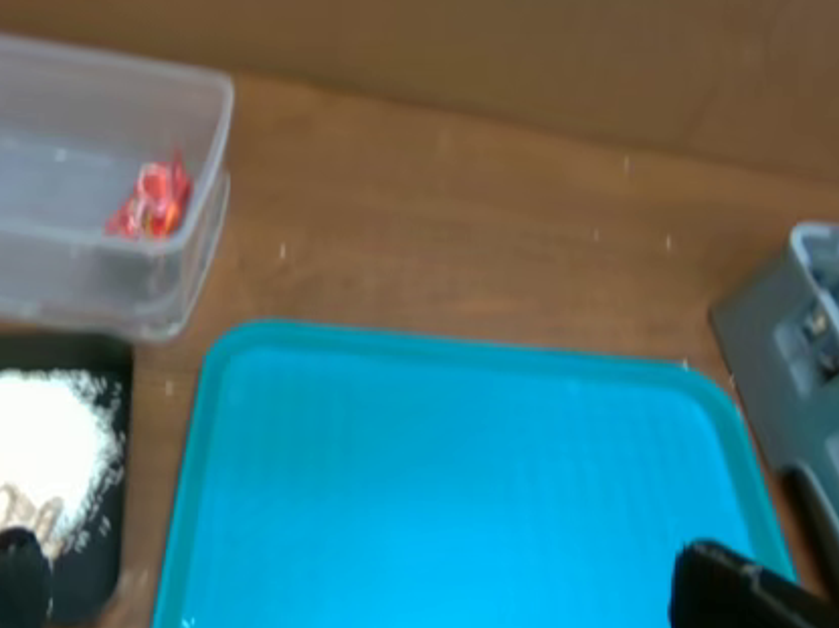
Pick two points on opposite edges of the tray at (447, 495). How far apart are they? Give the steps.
Real size ≈ 41.4 cm
Edges: (174, 508), (771, 508)
Apparent size = 771 - 174 = 597 px
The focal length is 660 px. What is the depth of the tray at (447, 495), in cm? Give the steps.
Distance = focal length · real size / apparent size = 660 · 41.4 / 597 = 45.8 cm
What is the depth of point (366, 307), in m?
0.531
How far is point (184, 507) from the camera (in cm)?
41.4
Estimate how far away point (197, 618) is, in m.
0.383
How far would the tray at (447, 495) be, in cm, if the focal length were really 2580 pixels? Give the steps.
Distance = focal length · real size / apparent size = 2580 · 41.4 / 597 = 178.9 cm
